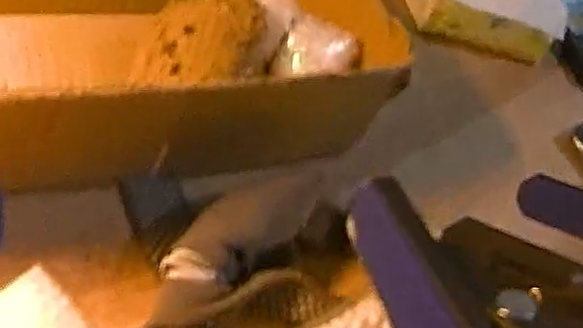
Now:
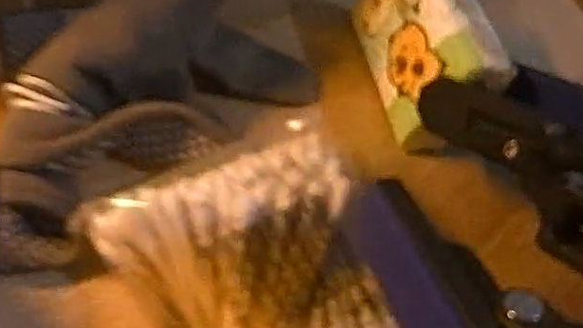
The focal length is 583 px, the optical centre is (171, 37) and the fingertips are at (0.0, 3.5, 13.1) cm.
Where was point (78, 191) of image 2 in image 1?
out of view
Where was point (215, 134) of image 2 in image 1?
[317, 291]
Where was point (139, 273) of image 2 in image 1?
out of view
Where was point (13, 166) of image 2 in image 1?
[180, 326]
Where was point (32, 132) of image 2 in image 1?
[195, 299]
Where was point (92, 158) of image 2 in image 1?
[232, 315]
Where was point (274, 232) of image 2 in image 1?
out of view
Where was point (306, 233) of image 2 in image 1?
out of view
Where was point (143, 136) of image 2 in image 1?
[269, 296]
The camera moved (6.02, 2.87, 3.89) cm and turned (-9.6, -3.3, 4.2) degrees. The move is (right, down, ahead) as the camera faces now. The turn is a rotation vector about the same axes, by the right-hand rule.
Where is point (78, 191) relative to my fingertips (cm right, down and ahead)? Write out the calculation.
Same point in image 1: out of view, so can't triangulate
Estimated depth ~ 15.4 cm
Right of the camera ~ -2.6 cm
Down from the camera ~ 4.2 cm
Offset = (right, down, depth) - fingertips = (-2.6, 4.2, 15.4) - (0.0, 3.5, 13.1) = (-2.6, 0.7, 2.3) cm
Between the fingers? no
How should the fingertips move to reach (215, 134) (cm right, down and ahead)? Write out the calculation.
Same point in image 1: (317, 291)
Lens distortion: too large to triangulate
Estimated depth ~ 17.1 cm
Right of the camera = (x - centre x) * depth / focal length = (215 - 171) * 17.1 / 583 = 1.3 cm
Down from the camera = (y - centre y) * depth / focal length = (134 - 37) * 17.1 / 583 = 2.8 cm
Offset = (right, down, depth) - fingertips = (1.3, 2.8, 17.1) - (0.0, 3.5, 13.1) = (1.3, -0.7, 4.0) cm
Between the fingers? no
